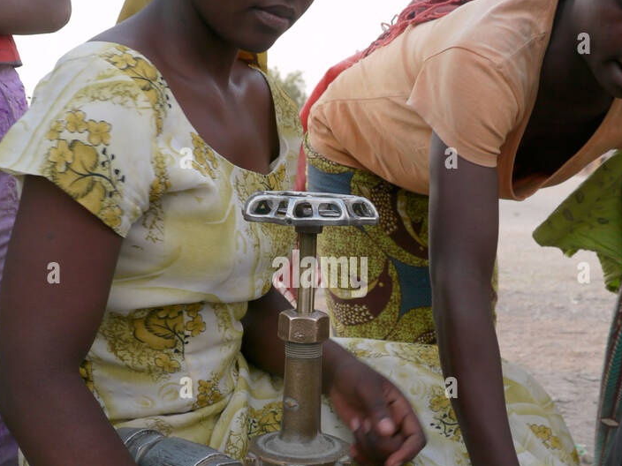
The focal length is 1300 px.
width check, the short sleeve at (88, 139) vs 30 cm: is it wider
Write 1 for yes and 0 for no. 0
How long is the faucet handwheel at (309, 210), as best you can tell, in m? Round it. about 0.11 m
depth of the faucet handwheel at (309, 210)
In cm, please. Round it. about 103 cm
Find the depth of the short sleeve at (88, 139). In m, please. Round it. about 1.12 m
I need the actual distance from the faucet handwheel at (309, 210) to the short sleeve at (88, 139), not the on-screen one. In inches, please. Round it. about 9 in
